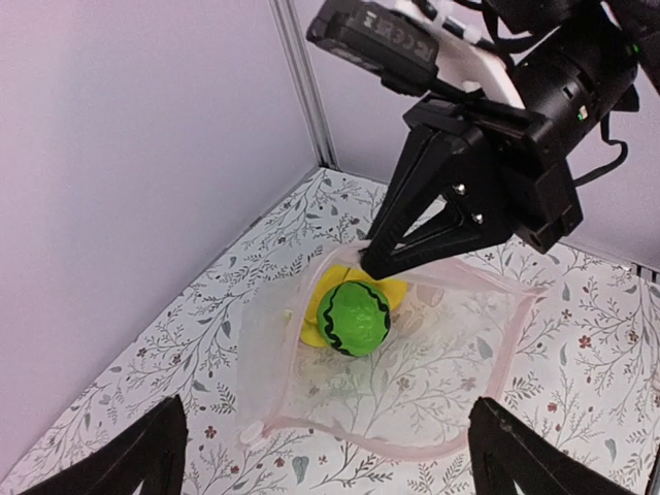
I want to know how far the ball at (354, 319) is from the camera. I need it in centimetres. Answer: About 34.0 cm.
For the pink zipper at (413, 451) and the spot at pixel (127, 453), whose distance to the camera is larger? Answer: The pink zipper at (413, 451).
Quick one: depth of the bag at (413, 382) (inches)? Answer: About 14.8 in.
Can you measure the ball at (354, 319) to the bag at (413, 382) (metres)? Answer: About 0.117 m.
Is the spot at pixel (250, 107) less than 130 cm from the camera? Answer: Yes.
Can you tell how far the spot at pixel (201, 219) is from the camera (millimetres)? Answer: About 575 mm.
